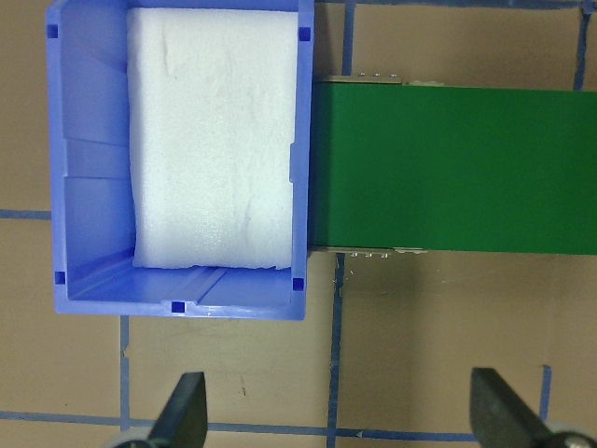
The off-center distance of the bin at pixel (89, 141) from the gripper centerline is 19.7 centimetres to the left.
